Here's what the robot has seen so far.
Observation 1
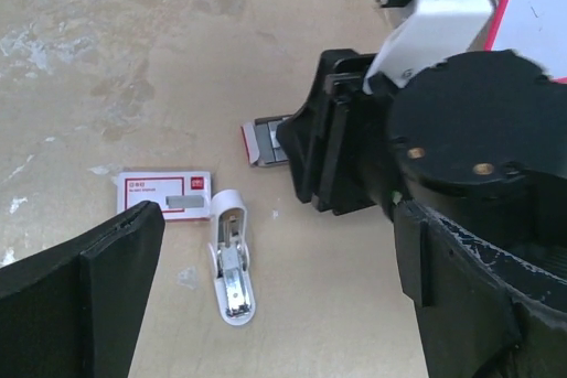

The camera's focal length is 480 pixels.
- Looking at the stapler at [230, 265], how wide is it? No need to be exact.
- Around 3 centimetres
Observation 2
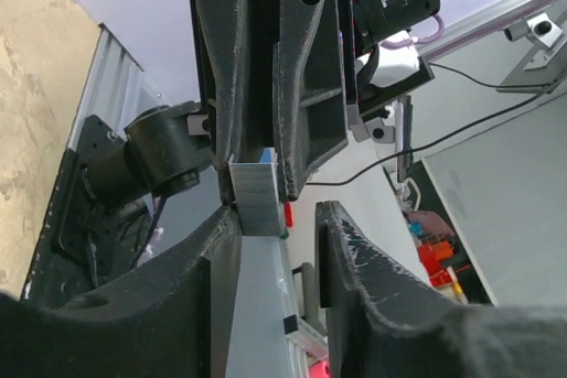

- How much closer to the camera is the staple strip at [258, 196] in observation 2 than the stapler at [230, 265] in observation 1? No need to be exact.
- 22 centimetres
